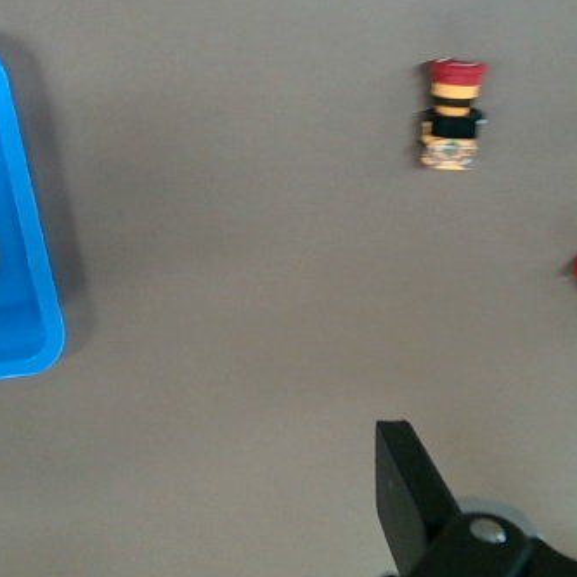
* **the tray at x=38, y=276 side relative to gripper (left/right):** Left
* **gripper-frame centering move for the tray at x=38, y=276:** Left 12 centimetres, then down 4 centimetres
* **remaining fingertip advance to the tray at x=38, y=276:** 34 centimetres
